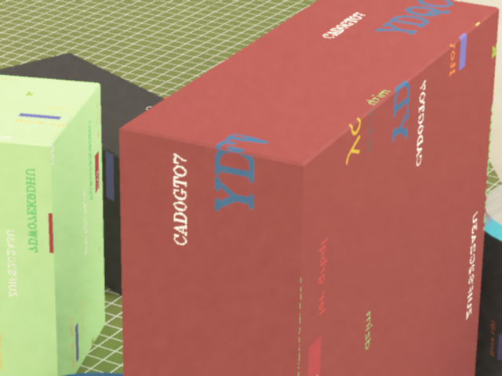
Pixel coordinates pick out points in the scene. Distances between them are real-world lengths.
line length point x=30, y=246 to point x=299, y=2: 0.592 m.
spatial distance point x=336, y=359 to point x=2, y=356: 0.288 m.
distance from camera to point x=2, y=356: 0.836 m.
